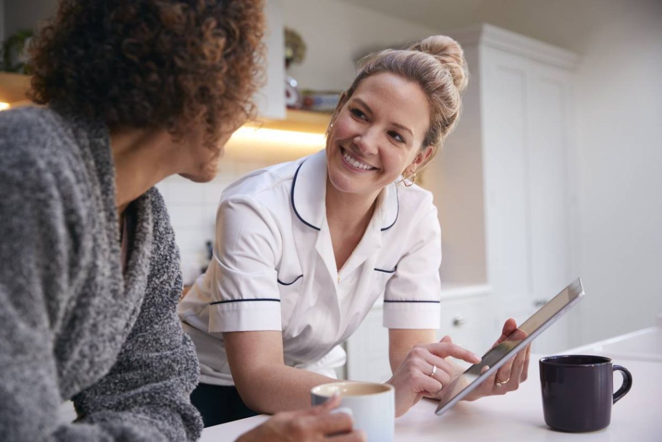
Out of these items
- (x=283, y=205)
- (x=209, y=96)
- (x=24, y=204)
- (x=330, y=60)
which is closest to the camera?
(x=24, y=204)

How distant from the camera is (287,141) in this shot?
139 inches

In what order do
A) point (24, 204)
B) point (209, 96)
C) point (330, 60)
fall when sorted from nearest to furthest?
point (24, 204)
point (209, 96)
point (330, 60)

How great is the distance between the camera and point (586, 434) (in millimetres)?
944

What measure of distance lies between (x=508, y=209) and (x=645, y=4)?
1.51 m

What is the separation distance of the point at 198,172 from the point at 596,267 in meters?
3.92

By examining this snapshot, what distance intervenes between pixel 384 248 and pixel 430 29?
10.6 ft

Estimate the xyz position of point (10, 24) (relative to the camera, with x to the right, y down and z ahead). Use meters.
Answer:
(-1.27, -0.78, 2.73)

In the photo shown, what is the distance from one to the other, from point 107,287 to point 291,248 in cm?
65

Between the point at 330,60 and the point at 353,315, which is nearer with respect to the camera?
the point at 353,315

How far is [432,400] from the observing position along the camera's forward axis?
45.9 inches

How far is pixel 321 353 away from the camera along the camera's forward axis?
1551 mm

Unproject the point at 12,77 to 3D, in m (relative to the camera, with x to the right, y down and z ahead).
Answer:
(-1.05, -0.47, 2.28)

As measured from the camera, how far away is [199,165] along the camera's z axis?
85 centimetres

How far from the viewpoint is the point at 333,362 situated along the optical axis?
5.49 feet

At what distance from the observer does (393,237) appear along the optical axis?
1.54m

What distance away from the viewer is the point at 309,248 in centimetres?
141

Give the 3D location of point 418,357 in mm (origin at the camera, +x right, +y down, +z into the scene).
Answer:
(142, 220, 1106)

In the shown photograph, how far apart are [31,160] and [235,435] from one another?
517mm

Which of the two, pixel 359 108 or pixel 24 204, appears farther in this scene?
pixel 359 108

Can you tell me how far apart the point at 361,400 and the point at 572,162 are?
12.8ft

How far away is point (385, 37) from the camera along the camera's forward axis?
409 cm
